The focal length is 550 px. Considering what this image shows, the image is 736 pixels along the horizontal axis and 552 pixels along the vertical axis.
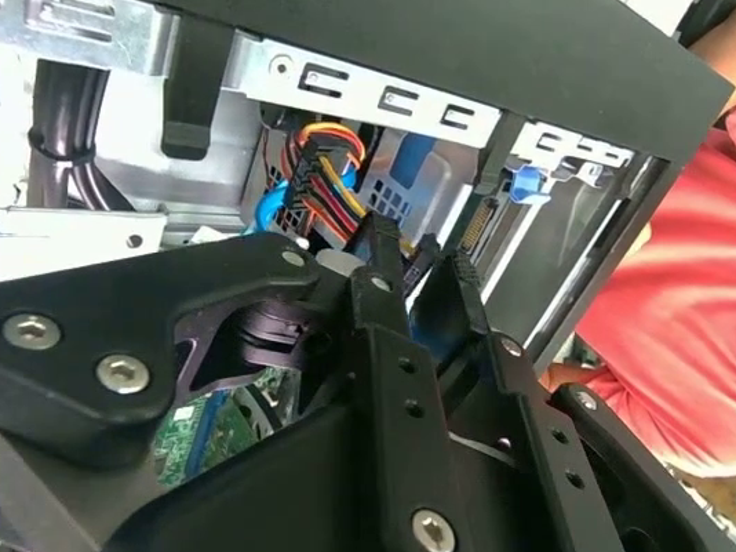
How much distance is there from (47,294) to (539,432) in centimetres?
7.7

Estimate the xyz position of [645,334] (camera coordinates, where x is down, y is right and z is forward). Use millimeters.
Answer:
(80, 377, 732)

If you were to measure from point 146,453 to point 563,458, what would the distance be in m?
0.062

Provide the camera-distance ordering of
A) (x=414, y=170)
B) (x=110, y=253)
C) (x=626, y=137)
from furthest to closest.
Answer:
(x=414, y=170), (x=626, y=137), (x=110, y=253)

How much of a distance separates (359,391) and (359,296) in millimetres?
27

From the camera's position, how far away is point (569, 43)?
150mm

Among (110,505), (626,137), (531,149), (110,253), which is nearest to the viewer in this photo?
(110,505)

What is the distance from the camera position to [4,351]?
0.063 m

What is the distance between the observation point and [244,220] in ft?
1.078

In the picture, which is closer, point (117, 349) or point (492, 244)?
point (117, 349)

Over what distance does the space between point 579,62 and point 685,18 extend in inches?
24.29

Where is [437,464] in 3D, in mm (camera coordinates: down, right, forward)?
(25, 9, 72)

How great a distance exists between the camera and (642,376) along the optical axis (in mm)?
741

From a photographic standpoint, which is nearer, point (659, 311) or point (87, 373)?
point (87, 373)

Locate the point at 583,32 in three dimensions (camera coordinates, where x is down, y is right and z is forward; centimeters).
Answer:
(-6.7, 5.9, 15.0)

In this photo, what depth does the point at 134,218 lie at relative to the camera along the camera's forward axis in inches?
4.54

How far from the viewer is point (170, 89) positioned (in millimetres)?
100

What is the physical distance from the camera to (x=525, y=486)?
83 millimetres

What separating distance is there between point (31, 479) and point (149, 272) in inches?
1.38

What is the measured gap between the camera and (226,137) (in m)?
0.301

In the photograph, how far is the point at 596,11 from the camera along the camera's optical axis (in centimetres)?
14.8

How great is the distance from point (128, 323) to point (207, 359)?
1.08 inches
